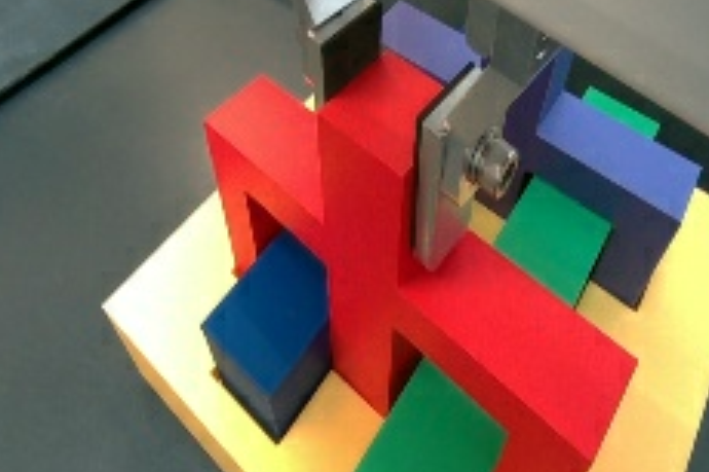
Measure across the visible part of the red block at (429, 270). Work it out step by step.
Physical size: about 14.8 cm
Edges: (252, 87), (598, 446)
Size in the image = sqrt((598 - 252)^2 + (446 - 87)^2) = 499 px
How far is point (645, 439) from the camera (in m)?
0.192
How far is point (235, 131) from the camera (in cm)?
17.2
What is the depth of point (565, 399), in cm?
12.3
